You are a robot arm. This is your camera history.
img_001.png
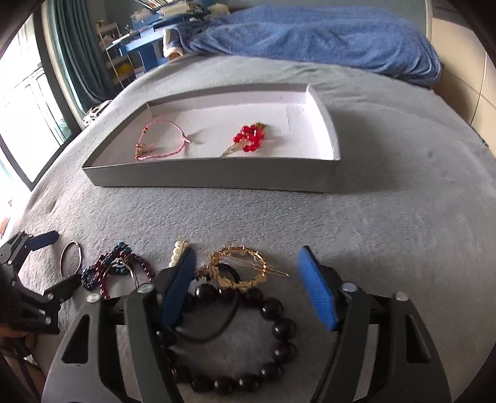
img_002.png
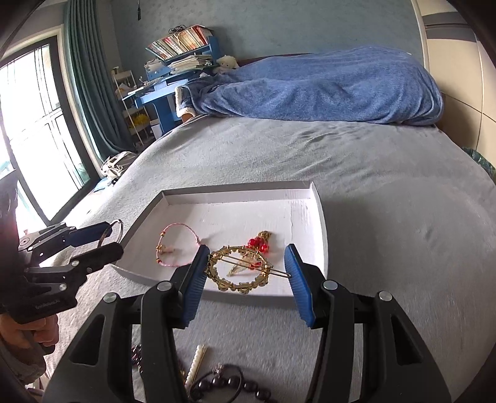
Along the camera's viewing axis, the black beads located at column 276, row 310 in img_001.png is 98 millimetres out.
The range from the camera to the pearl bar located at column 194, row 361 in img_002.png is 140 millimetres.
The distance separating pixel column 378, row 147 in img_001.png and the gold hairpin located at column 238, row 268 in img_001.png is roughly 220 millimetres.
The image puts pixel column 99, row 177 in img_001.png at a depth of 182 millimetres.
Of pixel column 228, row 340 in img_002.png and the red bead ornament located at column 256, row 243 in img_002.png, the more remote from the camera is the red bead ornament located at column 256, row 243 in img_002.png.
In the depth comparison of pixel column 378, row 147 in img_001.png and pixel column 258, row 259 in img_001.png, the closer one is pixel column 258, row 259 in img_001.png.
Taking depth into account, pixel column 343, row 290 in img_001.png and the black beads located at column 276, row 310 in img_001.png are 45 millimetres apart.
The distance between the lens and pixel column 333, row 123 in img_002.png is 660 millimetres.
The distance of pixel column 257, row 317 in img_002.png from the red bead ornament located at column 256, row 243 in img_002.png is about 97 millimetres.
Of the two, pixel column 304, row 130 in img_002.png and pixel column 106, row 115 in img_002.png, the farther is pixel column 106, row 115 in img_002.png.
